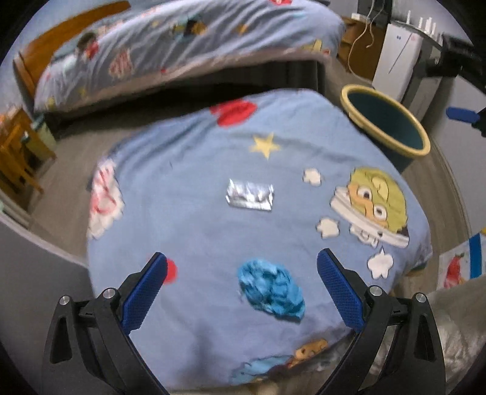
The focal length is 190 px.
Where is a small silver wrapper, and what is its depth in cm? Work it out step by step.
Location: (247, 195)
Opposite edges: (226, 192), (273, 198)
Apparent span = sqrt((273 - 226)^2 + (198 - 192)^2) = 47 px
Actual span ≈ 6.2 cm
Depth = focal length * actual span / apparent span = 190 * 6.2 / 47 = 25.1 cm
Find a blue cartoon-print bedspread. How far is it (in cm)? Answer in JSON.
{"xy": [159, 190], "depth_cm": 25.3}
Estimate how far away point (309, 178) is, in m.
0.26
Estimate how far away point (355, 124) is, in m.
0.31
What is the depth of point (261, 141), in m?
0.29
